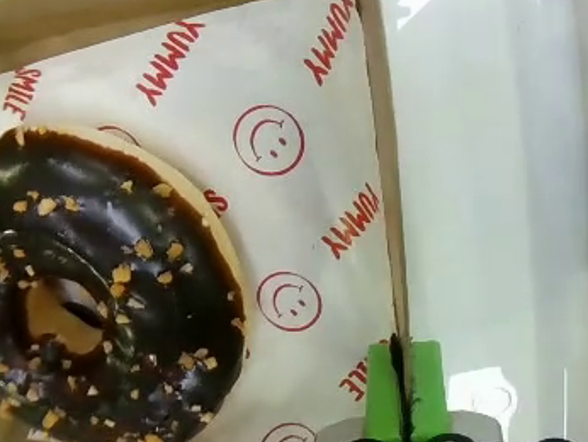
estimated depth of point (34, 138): 5.6 in.
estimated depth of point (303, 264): 6.4 in.
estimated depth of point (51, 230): 5.6 in.
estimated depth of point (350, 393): 6.9 in.
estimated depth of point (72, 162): 5.5 in.
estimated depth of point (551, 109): 5.7 in.
